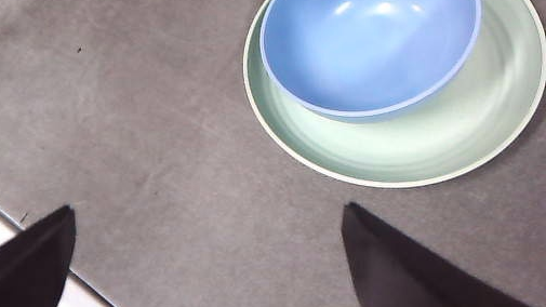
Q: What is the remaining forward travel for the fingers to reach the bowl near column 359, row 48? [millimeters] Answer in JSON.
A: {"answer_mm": 259}
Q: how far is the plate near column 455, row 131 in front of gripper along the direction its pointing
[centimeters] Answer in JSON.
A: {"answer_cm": 19.2}
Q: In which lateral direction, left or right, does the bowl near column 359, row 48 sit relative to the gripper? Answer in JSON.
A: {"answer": "right"}
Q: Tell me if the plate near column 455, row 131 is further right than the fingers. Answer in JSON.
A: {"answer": true}
